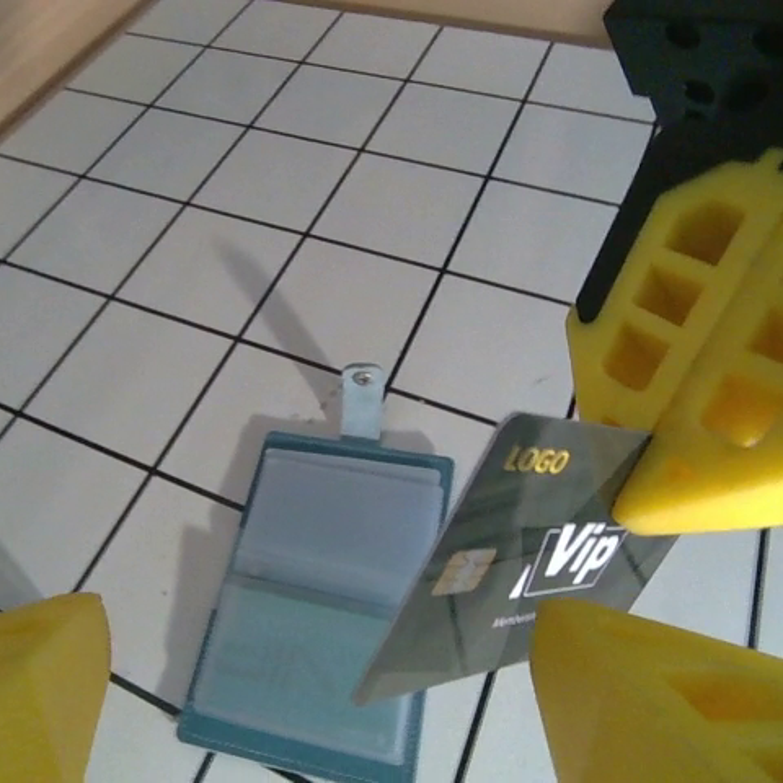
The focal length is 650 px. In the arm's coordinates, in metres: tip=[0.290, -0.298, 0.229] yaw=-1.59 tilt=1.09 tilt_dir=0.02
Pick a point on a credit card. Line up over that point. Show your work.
Credit card: at (509, 571)
Going straight down, the gripper lands at: (359, 781)
Gap right in the picture ≈ 0.031 m
Gap up in the picture ≈ 0.013 m
Picture right, in the arm's axes = (cos(yaw), sin(yaw)) = (cos(-1.59), sin(-1.59)) = (-0.019, -1.000)
Picture up, in the arm's axes = (-sin(yaw), cos(yaw)) = (1.000, -0.019)
Move = gap right × picture right + gap up × picture up = 0.031 × (-0.019, -1.000) + 0.013 × (1.000, -0.019) = (0.012, -0.031) m
Goal = tip + move = (0.290, -0.298) + (0.012, -0.031) = (0.302, -0.329) m
Distance to move = √(0.012² + (-0.031)²) = 0.033 m
Lined up before moving (within 0.02 m)? 0.033 ≥ 0.02, so no
